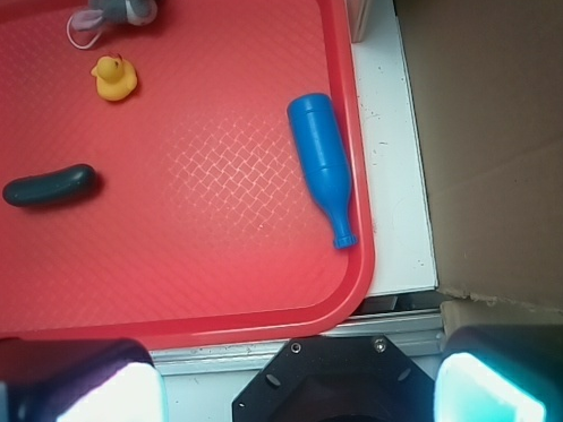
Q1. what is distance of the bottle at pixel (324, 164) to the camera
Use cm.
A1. around 26.2 centimetres

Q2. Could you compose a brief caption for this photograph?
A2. A few assorted toys rest on a red tray in front of a robotic gripper.

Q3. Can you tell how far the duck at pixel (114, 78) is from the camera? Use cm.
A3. around 28.5 centimetres

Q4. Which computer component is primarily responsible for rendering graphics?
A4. The graphics processing unit (GPU)

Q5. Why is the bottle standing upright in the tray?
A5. The bottle is not standing upright; it is lying on its side.

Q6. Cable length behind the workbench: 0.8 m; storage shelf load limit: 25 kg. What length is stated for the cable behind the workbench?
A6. The stated cable length is 0.8 m.

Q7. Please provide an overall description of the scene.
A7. Several small toy-like objects, including a rubber duck, a blue bottle and a dark green elongated item, lie spread out on a red tray. A grey plush-like item is partly visible at the top edge. Dark gripper parts appear along the bottom, and a brown cardboard surface stands to the right.

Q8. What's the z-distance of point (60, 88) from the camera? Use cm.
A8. around 30.6 centimetres

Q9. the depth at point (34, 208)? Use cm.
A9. around 29.5 centimetres

